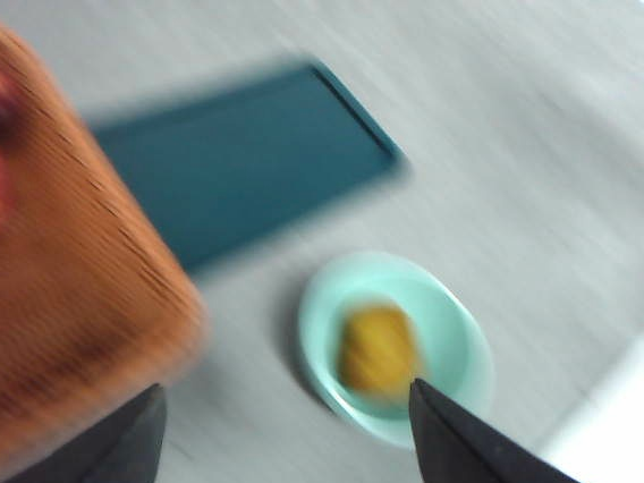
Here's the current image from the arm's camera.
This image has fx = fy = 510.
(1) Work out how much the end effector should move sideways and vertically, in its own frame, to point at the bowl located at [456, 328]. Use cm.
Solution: right: 11.3 centimetres and down: 8.9 centimetres
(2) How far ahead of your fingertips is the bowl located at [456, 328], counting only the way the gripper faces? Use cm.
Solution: 21.4 centimetres
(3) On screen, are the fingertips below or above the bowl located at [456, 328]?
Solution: below
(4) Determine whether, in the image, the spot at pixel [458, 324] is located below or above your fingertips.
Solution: above
